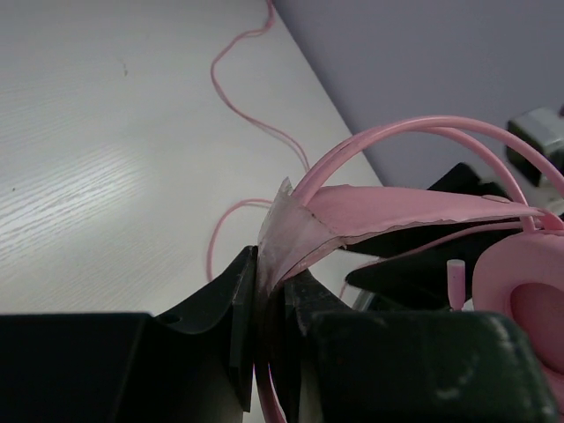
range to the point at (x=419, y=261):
10.0 inches
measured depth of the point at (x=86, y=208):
14.7 inches
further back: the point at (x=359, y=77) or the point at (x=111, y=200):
The point at (x=359, y=77)
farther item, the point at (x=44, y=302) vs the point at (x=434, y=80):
The point at (x=434, y=80)
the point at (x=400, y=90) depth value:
29.5 inches
